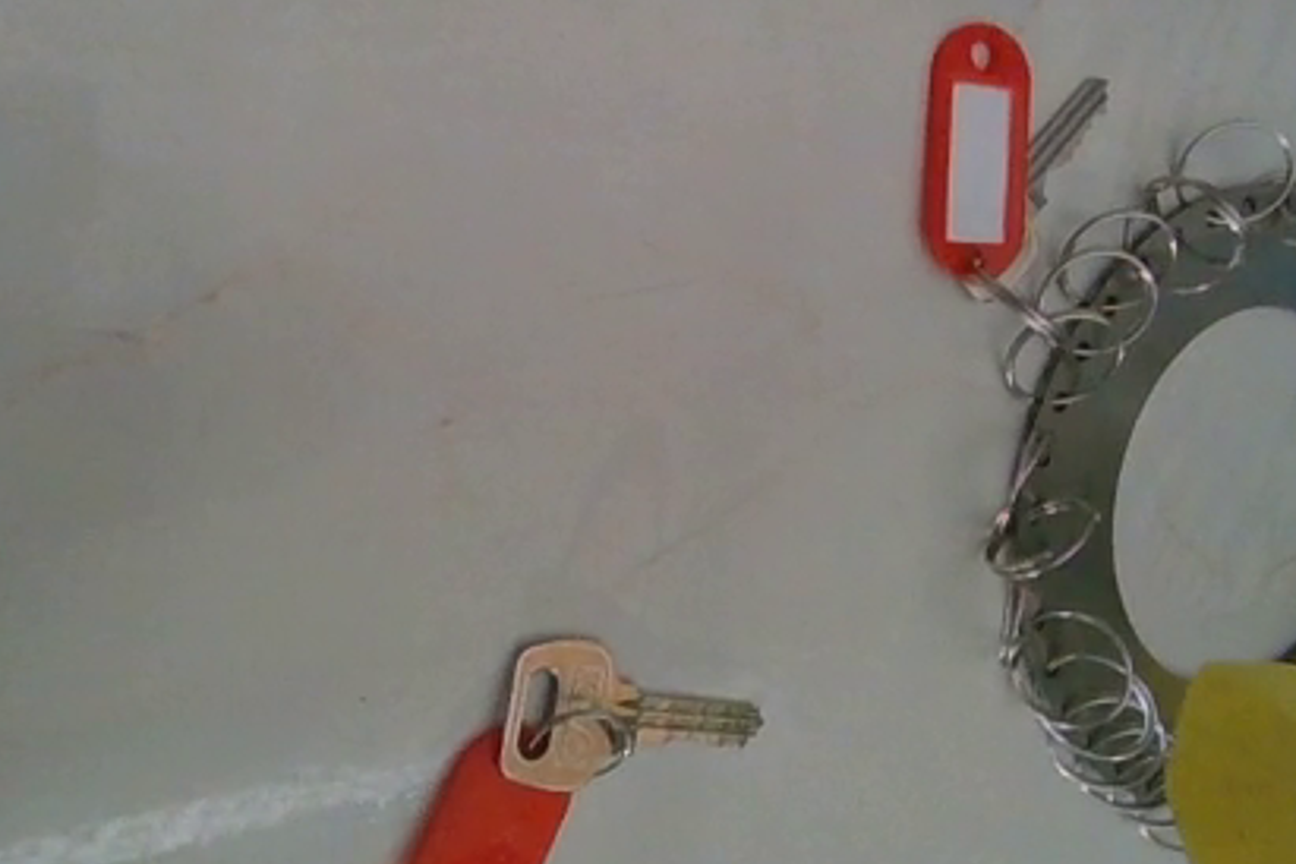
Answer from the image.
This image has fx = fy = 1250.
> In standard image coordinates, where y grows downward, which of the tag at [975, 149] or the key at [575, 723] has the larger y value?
the key
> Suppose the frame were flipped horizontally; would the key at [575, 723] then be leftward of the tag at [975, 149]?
no
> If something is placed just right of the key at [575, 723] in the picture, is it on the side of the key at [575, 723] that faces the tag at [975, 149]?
yes
